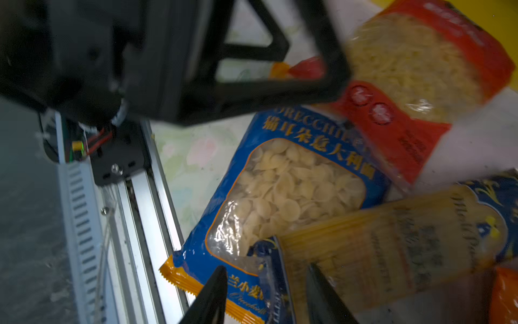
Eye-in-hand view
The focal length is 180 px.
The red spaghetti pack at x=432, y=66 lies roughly 0.25 m from the fingertips.
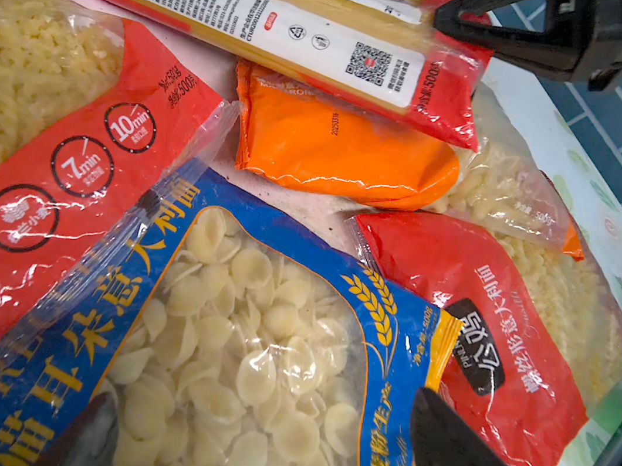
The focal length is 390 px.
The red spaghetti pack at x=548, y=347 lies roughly 0.25 m from the fingertips.
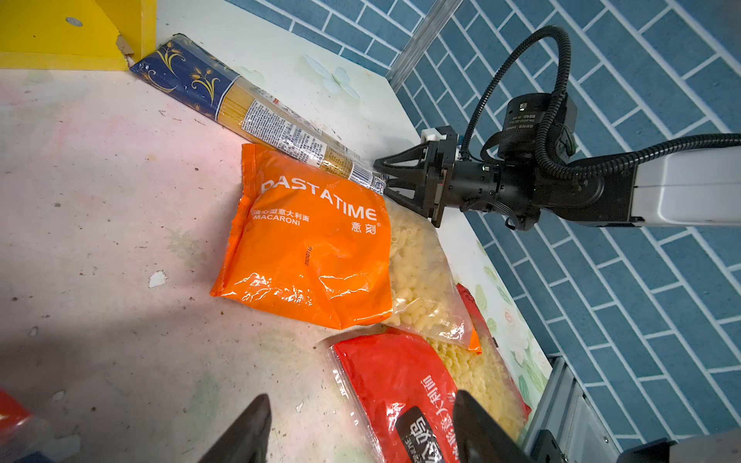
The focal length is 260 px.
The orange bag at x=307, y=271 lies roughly 0.13 m from the fingertips.
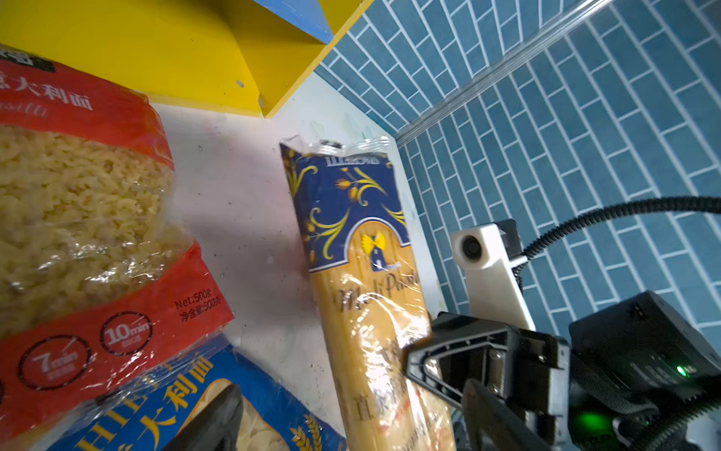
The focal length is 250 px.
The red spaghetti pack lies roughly 0.14 m from the fingertips.
